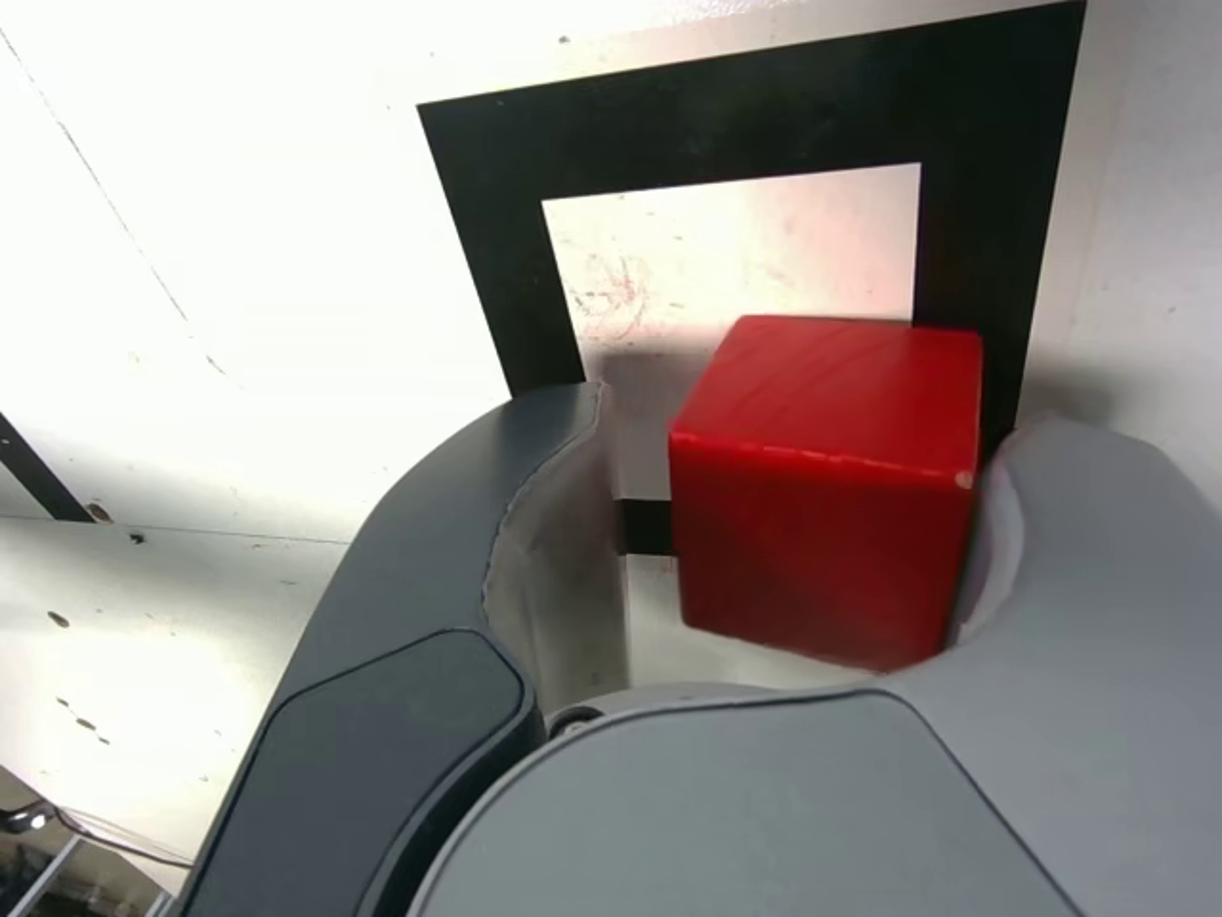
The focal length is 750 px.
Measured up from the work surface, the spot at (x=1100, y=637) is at 70 mm.
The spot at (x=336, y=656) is 85 mm above the work surface.
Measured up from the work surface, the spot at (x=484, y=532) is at 65 mm.
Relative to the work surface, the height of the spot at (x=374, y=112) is 0 mm.
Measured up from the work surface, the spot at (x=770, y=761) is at 90 mm.
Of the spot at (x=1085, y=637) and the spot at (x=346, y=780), the spot at (x=346, y=780) is higher.
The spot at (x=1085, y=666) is 74 mm above the work surface.
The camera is 120 mm above the work surface.
